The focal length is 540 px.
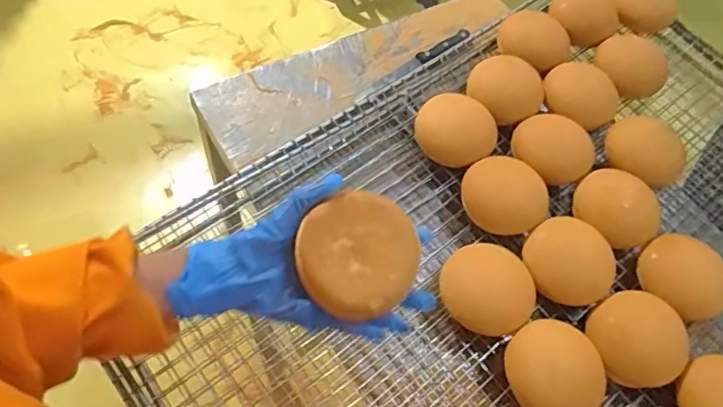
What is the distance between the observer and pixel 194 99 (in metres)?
0.698

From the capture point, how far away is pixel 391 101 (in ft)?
2.332

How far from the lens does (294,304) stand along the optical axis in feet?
1.392

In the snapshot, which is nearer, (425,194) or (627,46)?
(425,194)

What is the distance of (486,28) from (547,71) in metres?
0.125

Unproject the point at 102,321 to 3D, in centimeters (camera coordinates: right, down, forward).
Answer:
(-19.2, 8.7, 40.1)

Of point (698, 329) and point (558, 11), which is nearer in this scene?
point (698, 329)

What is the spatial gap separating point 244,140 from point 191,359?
0.902 ft

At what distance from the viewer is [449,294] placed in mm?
568

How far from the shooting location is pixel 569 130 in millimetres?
659

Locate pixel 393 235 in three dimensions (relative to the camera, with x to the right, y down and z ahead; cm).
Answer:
(2.5, 2.5, 42.0)

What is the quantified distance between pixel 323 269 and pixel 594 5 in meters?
0.598

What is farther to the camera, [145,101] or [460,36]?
[145,101]

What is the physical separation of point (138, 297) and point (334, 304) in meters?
0.145

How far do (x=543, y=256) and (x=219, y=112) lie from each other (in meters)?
0.434

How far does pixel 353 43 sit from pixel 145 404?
53.7cm

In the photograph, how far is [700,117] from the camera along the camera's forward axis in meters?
0.771

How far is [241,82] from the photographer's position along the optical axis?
2.369 ft

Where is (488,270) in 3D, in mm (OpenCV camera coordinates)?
(133, 70, 568)

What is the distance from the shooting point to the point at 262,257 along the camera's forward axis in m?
0.425

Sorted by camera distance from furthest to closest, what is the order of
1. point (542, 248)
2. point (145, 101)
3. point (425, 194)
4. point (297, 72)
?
point (145, 101) > point (297, 72) > point (425, 194) > point (542, 248)

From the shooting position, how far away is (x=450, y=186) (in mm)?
660

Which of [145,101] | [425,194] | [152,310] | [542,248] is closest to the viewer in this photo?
[152,310]
